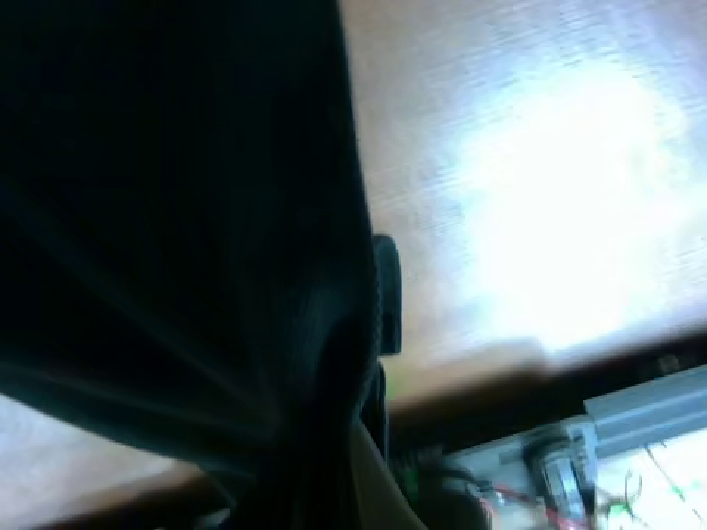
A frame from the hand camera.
> Tell me if the spot at pixel (x=551, y=427) is nearer to the camera than 47 centimeters.
[A] Yes [B] No
[A]
> Tell me if the black fabric near (x=148, y=221) is nearer to the camera than 9 centimeters.
[A] Yes [B] No
[B]
> Tell me if the spot at pixel (x=458, y=455) is nearer to the camera than 50 centimeters.
[A] No [B] Yes
[B]
> Tell me if the spot at pixel (x=37, y=362) is nearer to the camera than 50 centimeters.
[A] Yes [B] No
[A]
> Tell me if the spot at pixel (x=176, y=502) is nearer to the camera than 20 centimeters.
[A] No [B] Yes
[A]
> Tell me if the spot at pixel (x=389, y=53) is nearer to the camera than 8 centimeters.
[A] Yes [B] No
[B]
> Measure the spot at pixel (x=458, y=455) to the black fabric near (x=148, y=221), straight line.
[A] 13.5 centimeters [B] 9.5 centimeters [C] 19.2 centimeters
[C]
> I want to know how far the spot at pixel (x=572, y=293) is from the camera.
[A] 15.7 centimeters [B] 24.3 centimeters
[B]
